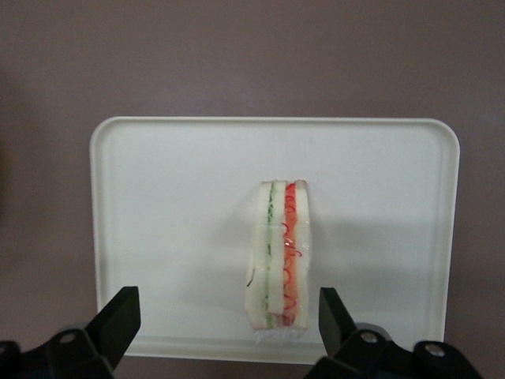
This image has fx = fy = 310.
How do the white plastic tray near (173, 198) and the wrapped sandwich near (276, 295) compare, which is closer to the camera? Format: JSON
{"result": "wrapped sandwich"}
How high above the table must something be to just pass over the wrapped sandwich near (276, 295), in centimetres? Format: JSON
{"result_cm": 7.0}
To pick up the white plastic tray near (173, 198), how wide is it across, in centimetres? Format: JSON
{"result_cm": 26.8}
